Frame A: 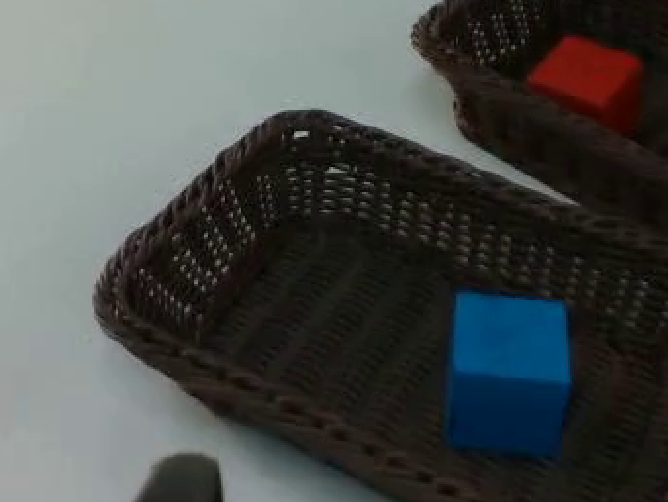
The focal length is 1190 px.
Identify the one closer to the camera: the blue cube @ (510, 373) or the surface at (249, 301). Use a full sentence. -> Of the blue cube @ (510, 373) and the surface at (249, 301), the lower depth value goes to the blue cube @ (510, 373).
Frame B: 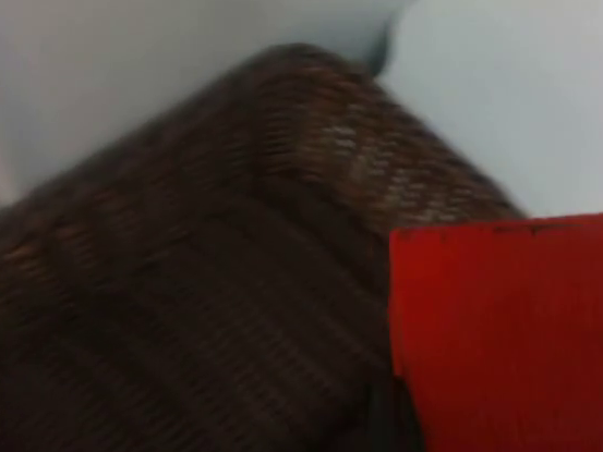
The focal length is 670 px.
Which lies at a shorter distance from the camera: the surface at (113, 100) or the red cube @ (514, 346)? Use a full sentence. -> Comparing how far the surface at (113, 100) and the red cube @ (514, 346) are from the camera, the nearer is the red cube @ (514, 346).
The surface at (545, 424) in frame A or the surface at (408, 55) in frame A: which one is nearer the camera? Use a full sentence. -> Between the surface at (408, 55) in frame A and the surface at (545, 424) in frame A, the nearer to the camera turns out to be the surface at (545, 424) in frame A.
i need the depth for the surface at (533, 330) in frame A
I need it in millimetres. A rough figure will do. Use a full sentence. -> The distance from the camera to the surface at (533, 330) in frame A is 533 mm.
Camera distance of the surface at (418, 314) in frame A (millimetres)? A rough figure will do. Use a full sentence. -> The estimated depth of the surface at (418, 314) in frame A from the camera is 608 mm.
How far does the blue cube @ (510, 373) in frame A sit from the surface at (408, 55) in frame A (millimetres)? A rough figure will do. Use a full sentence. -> distance from the surface at (408, 55) in frame A to the blue cube @ (510, 373) in frame A is roughly 345 mm
